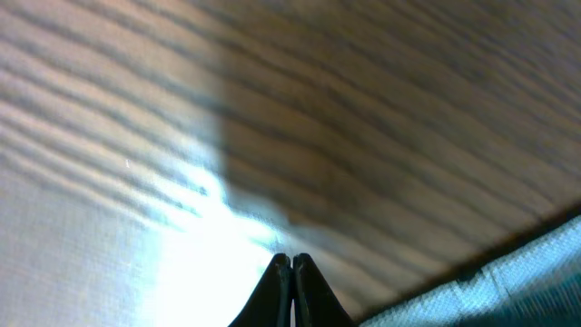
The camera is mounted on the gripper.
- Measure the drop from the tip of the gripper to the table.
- 2.0 cm.
